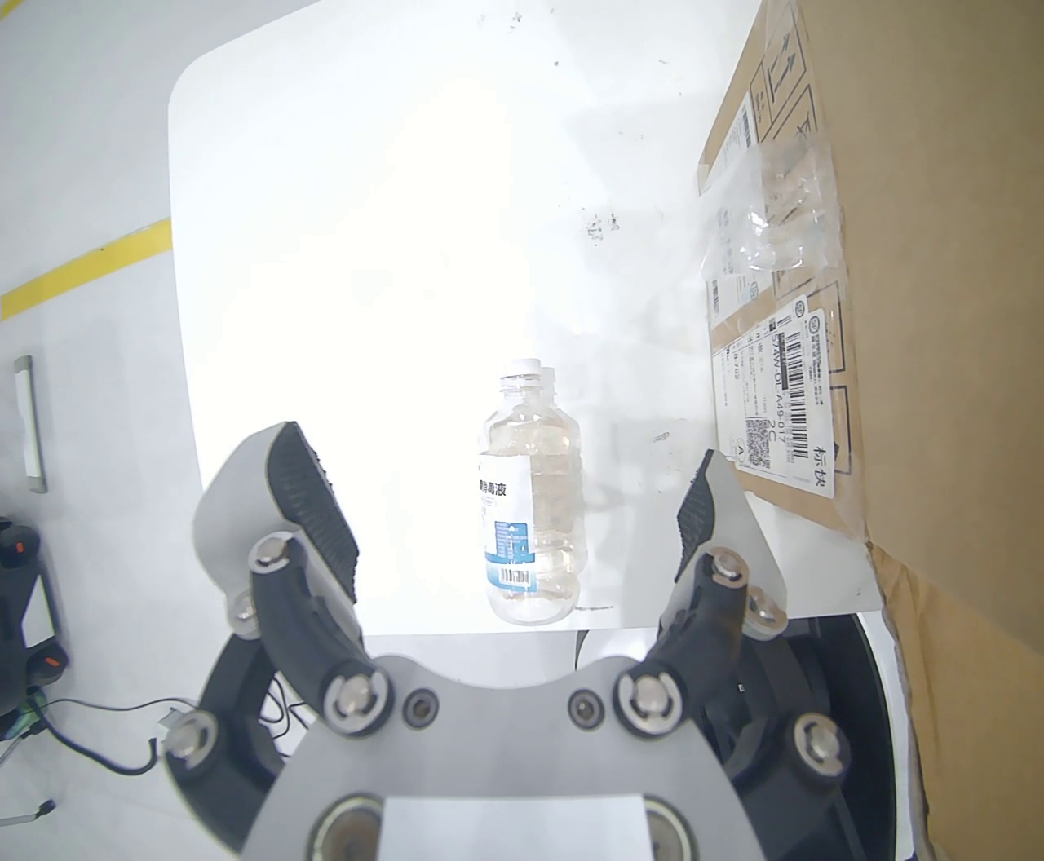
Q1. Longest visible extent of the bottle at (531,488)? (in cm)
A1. 17.8 cm.

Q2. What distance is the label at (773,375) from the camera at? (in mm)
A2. 190 mm.

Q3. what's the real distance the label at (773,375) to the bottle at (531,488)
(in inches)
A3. 5.8 in.

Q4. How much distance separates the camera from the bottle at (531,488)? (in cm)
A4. 25.4 cm.

